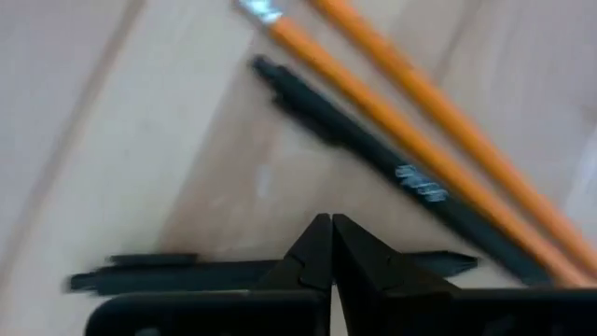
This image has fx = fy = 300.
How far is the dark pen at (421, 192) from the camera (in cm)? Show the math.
Real size ≈ 13.6 cm
Edge pixels: (252, 64), (543, 284)
Size in the image = sqrt((543 - 252)^2 + (284 - 64)^2) = 365 px
Distance = focal length * real size / size in the image = 300 * 13.6 / 365 = 11.2 cm
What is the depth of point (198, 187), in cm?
11.0
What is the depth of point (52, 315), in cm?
10.5
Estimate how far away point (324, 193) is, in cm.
11.3
